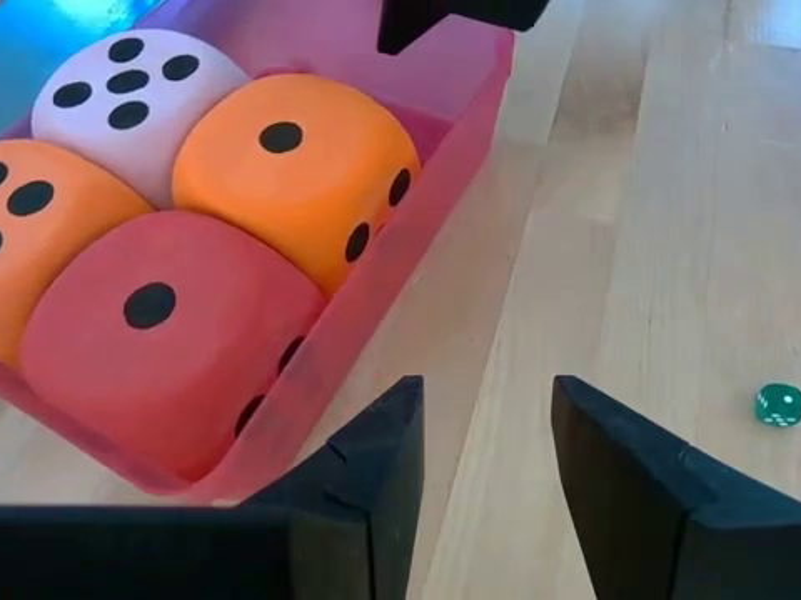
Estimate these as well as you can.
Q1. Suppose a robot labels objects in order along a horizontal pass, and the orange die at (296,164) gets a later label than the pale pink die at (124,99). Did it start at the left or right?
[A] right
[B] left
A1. [B] left

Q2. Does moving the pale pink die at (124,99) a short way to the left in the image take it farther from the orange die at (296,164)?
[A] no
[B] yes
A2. [B] yes

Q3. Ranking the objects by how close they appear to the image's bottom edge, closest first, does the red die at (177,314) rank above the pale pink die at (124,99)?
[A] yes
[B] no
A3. [A] yes

